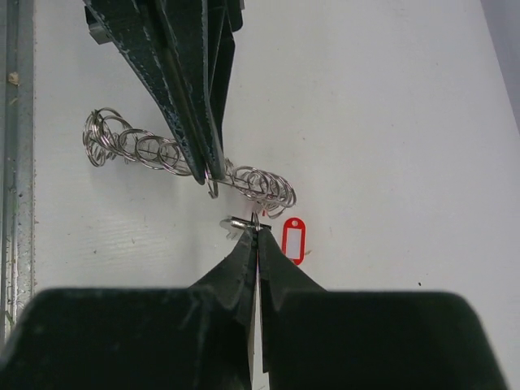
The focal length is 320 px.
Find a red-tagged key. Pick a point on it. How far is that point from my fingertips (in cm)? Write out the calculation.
Where the fingertips would meet: at (258, 234), depth ~ 14.9 cm
Red-tagged key: at (293, 239), depth ~ 32.0 cm
Forward = object depth - fingertip depth = 32.0 - 14.9 = 17.1 cm
Right of the fingertips ~ 3.4 cm
Down from the fingertips ~ 2.5 cm
Distance = sqrt(forward**2 + right**2 + down**2) = sqrt(17.1**2 + 3.4**2 + 2.5**2) = 17.6 cm
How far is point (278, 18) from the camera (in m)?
0.379
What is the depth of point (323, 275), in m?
0.327
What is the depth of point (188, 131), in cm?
13.5
